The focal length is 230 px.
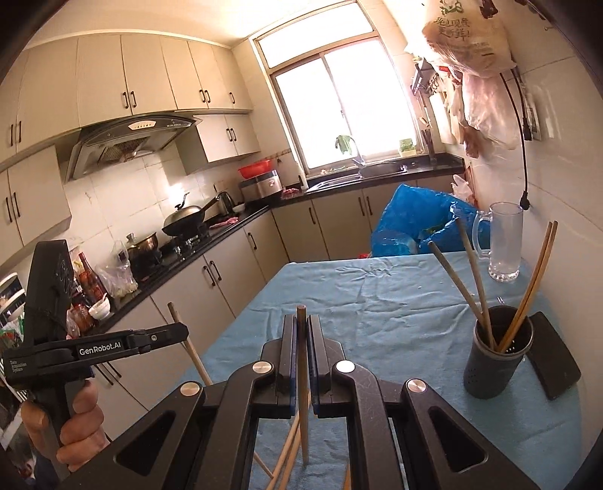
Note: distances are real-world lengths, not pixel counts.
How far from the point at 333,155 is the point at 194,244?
1487 mm

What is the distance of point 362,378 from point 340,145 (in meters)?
1.865

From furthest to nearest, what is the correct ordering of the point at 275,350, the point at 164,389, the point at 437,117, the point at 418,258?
the point at 437,117 → the point at 164,389 → the point at 418,258 → the point at 275,350

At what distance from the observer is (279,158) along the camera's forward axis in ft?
6.864

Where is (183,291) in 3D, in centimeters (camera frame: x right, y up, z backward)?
(-57.2, -15.3, -105.6)

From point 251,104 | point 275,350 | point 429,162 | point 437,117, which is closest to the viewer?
point 275,350

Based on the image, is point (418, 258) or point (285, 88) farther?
point (285, 88)

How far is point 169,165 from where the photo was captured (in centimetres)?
153.2

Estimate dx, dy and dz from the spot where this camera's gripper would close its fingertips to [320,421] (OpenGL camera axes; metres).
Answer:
(0.031, -0.181, -0.129)

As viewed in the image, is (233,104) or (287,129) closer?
(233,104)

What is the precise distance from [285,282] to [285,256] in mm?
1260

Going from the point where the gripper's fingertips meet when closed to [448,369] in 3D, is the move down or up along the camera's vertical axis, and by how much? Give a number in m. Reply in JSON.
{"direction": "down", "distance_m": 0.120}

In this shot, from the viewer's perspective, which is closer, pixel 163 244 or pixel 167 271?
pixel 167 271

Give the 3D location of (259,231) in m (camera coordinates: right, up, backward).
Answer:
(-0.274, 0.213, -1.634)

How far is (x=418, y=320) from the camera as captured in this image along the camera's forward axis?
0.364 metres

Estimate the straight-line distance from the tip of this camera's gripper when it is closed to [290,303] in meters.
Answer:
0.427

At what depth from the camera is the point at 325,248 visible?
1758 mm

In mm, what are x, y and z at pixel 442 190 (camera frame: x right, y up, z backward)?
(900, 437, -1183)

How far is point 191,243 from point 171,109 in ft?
3.087

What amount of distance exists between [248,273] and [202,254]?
0.392 m

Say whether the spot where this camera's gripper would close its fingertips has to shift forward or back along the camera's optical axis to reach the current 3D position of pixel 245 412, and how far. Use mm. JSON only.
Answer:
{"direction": "back", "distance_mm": 73}

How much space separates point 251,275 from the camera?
60.19 inches

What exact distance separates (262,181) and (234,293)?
85.2 cm

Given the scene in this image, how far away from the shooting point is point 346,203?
1506 millimetres

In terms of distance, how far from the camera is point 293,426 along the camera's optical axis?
26.0 cm

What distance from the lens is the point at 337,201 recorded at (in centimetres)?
152.6

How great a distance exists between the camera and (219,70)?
148.3 centimetres
